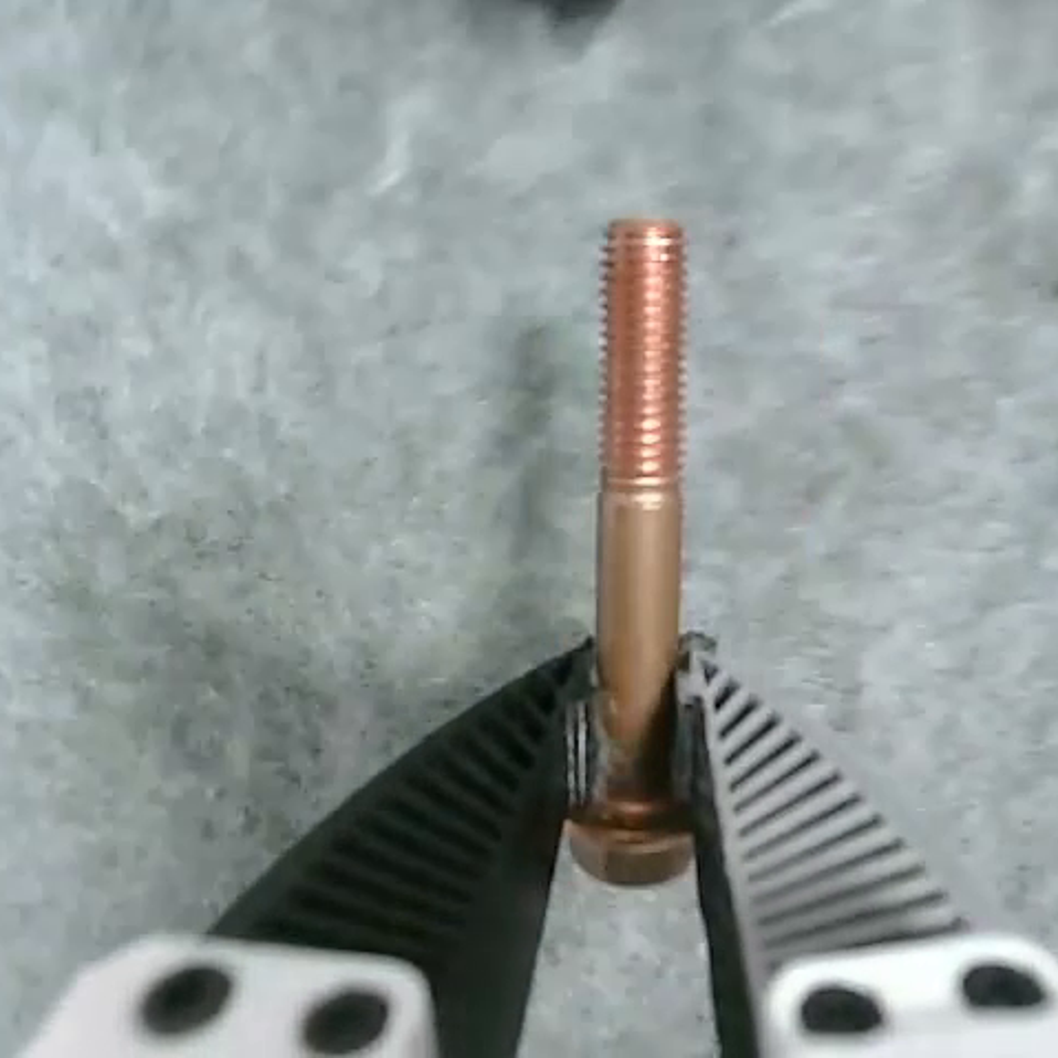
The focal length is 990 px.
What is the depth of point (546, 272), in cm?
14.6
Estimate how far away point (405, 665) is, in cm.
17.7
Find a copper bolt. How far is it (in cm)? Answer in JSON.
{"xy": [639, 506], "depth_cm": 12.2}
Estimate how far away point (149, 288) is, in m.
0.155
